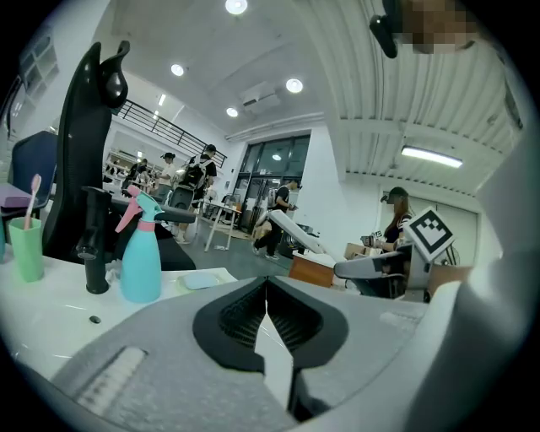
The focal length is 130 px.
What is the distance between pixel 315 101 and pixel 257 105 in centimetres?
224.7

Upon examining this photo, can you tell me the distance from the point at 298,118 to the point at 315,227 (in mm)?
3923

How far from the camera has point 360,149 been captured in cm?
212.7

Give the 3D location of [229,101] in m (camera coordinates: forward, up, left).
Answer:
(4.184, 4.716, 1.604)

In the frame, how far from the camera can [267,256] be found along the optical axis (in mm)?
2631

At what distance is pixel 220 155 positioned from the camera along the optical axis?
19.847 feet

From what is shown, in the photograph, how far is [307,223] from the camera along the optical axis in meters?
3.599

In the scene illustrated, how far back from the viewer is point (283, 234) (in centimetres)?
328.6

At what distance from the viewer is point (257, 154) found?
5626 mm

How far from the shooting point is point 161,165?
399.8 cm

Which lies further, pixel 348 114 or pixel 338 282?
pixel 338 282

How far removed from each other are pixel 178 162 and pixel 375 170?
6.779m

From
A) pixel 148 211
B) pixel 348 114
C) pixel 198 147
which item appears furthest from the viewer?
pixel 198 147

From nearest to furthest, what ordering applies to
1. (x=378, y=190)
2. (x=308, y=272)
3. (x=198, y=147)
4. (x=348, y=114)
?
(x=308, y=272)
(x=348, y=114)
(x=378, y=190)
(x=198, y=147)

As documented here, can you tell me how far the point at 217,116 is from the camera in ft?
16.322

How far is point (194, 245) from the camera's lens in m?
1.868

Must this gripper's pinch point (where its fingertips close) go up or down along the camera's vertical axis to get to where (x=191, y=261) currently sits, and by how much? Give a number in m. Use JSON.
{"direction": "down", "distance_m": 0.126}

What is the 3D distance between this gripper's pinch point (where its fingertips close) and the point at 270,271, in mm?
1904

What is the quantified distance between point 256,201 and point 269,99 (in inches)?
159.57

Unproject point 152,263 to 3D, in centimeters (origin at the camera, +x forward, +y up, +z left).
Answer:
(17.6, -9.0, 20.8)

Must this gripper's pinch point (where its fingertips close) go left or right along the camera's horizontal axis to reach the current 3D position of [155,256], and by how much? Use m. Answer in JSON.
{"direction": "left", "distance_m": 0.215}

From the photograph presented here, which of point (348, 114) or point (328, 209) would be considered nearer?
point (348, 114)

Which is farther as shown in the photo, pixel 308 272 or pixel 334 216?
pixel 334 216

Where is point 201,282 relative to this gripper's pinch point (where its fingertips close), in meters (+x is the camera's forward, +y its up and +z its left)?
(0.156, -0.111, 0.167)

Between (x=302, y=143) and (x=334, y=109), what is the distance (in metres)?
3.513

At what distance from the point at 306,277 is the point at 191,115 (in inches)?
281.77

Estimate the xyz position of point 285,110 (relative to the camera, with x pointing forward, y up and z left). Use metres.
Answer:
(4.212, 4.142, -0.719)
